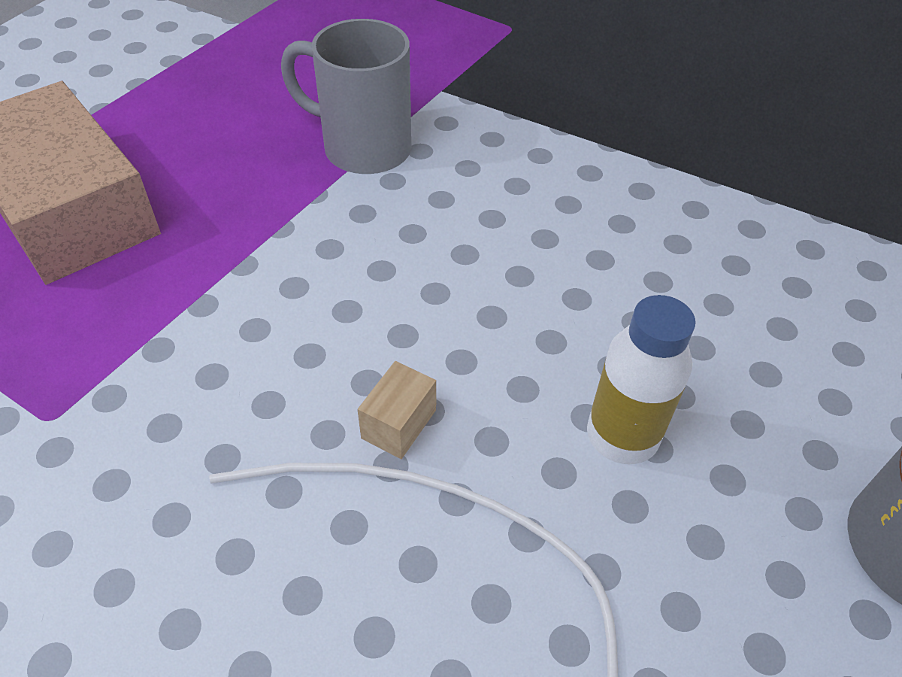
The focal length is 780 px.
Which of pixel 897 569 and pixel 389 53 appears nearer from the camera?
pixel 897 569

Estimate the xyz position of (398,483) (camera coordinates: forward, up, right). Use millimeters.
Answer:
(441, -81, -30)

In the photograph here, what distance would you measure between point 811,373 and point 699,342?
7.1 centimetres

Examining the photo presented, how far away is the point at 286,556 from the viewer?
1.352ft

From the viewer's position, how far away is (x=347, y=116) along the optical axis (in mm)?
571

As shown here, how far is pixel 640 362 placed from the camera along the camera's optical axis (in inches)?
15.40

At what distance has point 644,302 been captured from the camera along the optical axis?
39.0cm

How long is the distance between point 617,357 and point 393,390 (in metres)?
0.126

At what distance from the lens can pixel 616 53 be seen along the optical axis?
927 mm

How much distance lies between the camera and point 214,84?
0.682 meters

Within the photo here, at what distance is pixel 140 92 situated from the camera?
673mm

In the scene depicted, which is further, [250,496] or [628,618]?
[250,496]

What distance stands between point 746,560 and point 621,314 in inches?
7.00

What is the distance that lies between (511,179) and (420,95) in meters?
0.132

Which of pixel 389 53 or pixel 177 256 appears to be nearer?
pixel 177 256

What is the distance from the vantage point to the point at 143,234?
55.2 cm

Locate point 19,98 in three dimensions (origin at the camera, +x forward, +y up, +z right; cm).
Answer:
(56.8, 17.4, -31.3)
